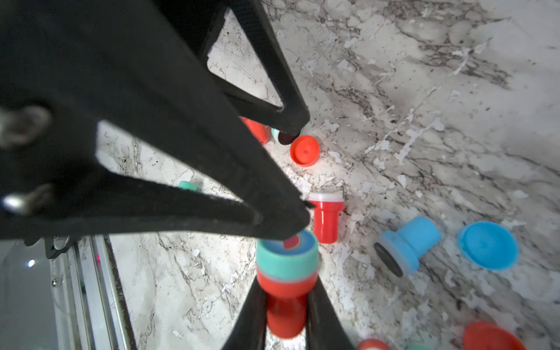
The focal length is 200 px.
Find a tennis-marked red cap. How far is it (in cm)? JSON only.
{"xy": [304, 148], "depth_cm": 17.8}
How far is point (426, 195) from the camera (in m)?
0.142
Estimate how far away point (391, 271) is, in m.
0.138
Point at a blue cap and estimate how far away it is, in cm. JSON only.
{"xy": [487, 243], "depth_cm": 12.3}
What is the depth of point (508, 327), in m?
0.113
